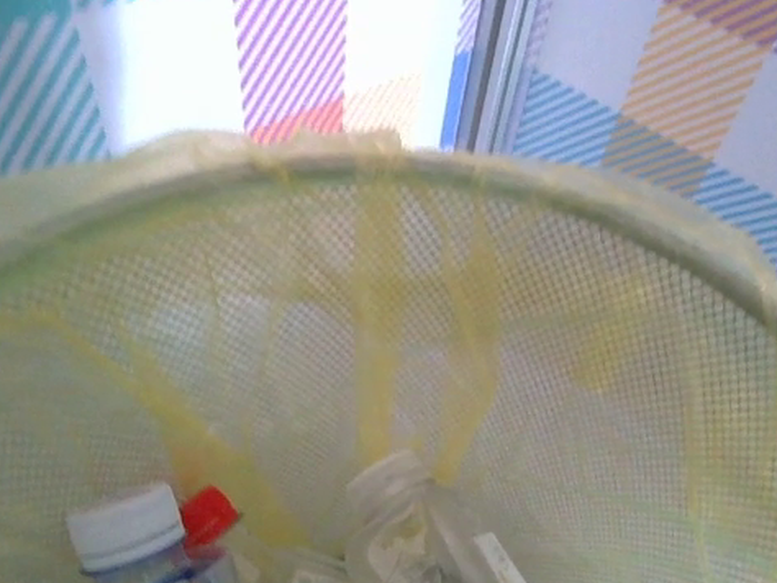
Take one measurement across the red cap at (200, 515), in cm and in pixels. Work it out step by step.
Actual size ~ 2.0 cm
Opposite edges: (186, 501), (221, 536)
Size in the image = sqrt((221 - 186)**2 + (536 - 501)**2) = 49 px
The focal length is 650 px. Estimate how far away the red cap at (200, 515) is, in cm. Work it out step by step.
Distance = focal length * actual size / size in the image = 650 * 2.0 / 49 = 26.5 cm
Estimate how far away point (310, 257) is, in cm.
23.0
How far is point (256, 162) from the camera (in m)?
0.199
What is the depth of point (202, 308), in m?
0.215
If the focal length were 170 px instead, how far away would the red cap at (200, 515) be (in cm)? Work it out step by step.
Distance = focal length * actual size / size in the image = 170 * 2.0 / 49 = 6.9 cm
